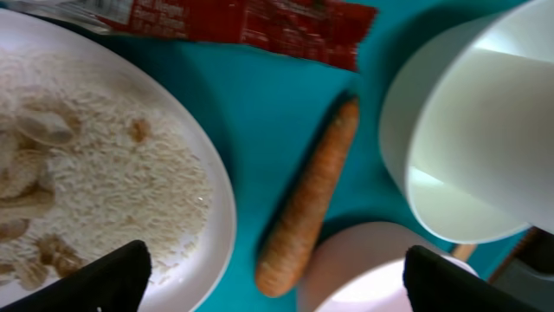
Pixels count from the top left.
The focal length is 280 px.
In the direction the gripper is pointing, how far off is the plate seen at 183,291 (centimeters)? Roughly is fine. Looks like 4 centimeters.
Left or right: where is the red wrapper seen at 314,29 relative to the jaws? The red wrapper seen at 314,29? right.
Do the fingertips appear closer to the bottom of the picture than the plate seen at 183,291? No.
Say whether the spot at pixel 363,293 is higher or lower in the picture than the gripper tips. The spot at pixel 363,293 is lower in the picture.
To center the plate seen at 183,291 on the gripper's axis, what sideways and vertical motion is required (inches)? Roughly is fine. Shift 2 inches left and 3 inches down.
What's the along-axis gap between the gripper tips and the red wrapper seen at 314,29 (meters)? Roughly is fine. I'd say 0.04 meters.
